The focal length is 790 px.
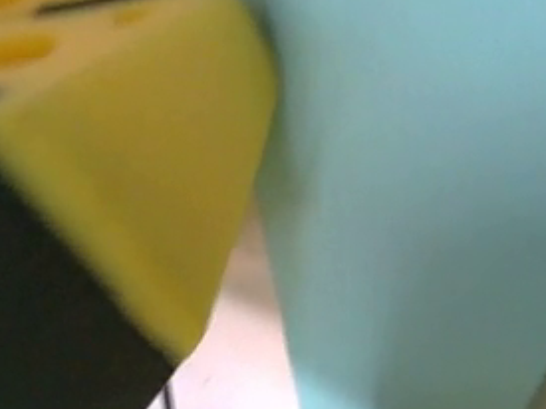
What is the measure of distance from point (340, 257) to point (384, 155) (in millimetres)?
17

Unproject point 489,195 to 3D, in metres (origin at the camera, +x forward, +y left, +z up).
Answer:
(0.079, -0.022, 0.001)

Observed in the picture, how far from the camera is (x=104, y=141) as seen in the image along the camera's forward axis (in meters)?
0.07

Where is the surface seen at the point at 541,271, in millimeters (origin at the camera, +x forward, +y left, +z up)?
(76, -27, -7)

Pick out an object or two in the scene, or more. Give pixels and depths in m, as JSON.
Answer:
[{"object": "paper", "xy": [545, 78], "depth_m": 0.071}]

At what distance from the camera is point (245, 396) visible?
0.419 feet

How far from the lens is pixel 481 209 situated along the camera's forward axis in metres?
0.08

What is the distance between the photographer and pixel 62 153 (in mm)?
71

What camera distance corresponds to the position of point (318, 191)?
0.331 ft

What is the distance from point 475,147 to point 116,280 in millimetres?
38

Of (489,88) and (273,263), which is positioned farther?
(273,263)

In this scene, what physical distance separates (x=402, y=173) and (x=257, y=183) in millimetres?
28

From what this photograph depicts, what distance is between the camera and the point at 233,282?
123 mm

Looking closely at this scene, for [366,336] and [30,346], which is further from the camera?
[366,336]

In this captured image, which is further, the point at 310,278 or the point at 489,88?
the point at 310,278

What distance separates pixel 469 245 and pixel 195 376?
0.235 feet

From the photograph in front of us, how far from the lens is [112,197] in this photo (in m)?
0.08

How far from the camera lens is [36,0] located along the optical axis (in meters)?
0.10
